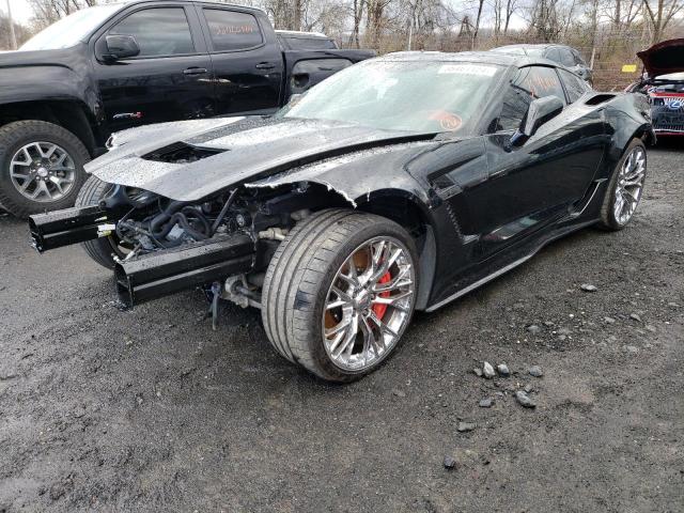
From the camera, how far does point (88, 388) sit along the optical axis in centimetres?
244

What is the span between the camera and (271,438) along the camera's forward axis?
211cm

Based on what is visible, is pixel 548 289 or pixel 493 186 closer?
pixel 493 186

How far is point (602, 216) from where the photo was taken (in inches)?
168

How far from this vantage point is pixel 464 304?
10.6ft

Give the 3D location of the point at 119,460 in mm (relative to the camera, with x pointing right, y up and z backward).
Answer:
(-840, -767, -1998)

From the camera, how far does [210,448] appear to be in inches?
81.0

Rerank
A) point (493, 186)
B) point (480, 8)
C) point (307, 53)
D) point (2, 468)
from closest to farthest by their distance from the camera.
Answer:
point (2, 468)
point (493, 186)
point (307, 53)
point (480, 8)

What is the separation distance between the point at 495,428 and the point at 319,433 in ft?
2.37

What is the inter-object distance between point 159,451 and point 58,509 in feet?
1.24

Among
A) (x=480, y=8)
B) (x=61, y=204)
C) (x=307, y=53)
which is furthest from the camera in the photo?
(x=480, y=8)

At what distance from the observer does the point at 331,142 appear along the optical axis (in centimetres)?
259

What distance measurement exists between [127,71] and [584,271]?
4293 mm

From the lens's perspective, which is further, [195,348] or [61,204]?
[61,204]

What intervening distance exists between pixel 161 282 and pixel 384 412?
42.1 inches

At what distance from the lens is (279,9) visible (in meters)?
20.7

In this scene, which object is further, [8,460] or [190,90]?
[190,90]

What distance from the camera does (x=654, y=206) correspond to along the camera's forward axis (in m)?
5.31

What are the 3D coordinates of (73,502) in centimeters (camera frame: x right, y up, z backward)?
(-92, -84, -180)

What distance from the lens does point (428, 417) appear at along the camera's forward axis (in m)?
2.23

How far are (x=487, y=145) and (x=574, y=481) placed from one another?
5.62ft

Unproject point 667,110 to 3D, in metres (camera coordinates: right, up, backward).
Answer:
(4.89, 2.19, -7.97)

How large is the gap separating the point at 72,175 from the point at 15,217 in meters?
0.83
